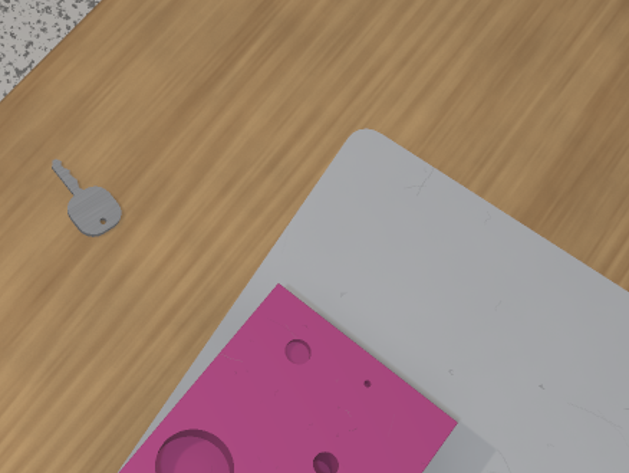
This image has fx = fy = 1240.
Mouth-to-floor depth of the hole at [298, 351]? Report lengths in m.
0.005 m.
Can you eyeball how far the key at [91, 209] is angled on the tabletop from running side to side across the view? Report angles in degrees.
50 degrees.
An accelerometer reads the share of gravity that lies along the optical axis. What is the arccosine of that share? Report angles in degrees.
29 degrees.
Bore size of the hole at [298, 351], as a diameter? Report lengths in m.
0.015 m.
